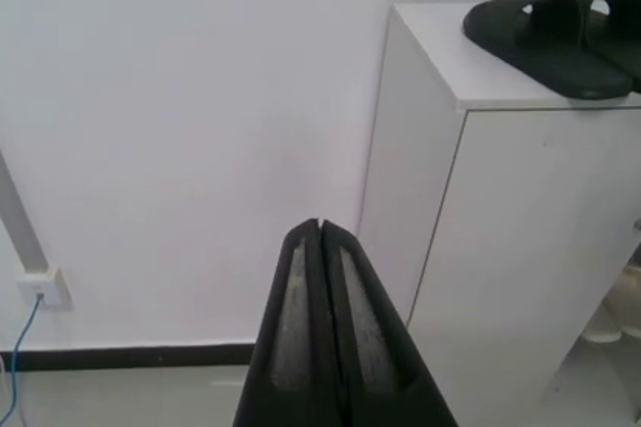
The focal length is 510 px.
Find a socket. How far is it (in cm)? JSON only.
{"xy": [36, 282], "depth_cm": 73.6}
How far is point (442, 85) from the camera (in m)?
0.39
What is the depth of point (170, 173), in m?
0.65
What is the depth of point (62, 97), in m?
0.57
